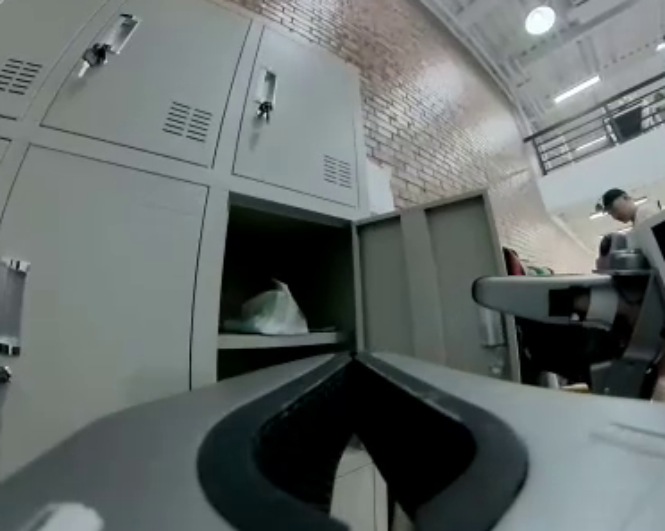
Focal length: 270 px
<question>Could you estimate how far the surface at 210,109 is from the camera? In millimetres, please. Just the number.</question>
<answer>377</answer>
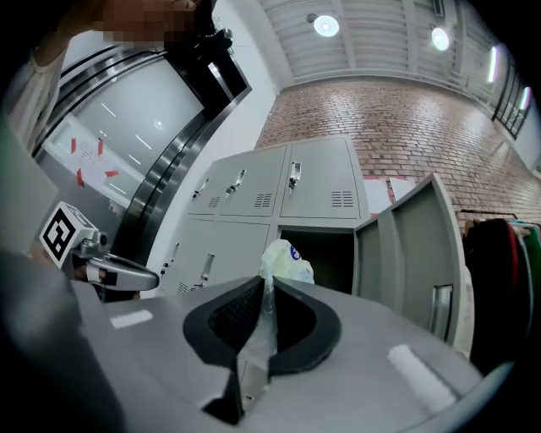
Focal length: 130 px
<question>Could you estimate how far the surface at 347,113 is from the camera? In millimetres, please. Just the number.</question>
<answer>1197</answer>
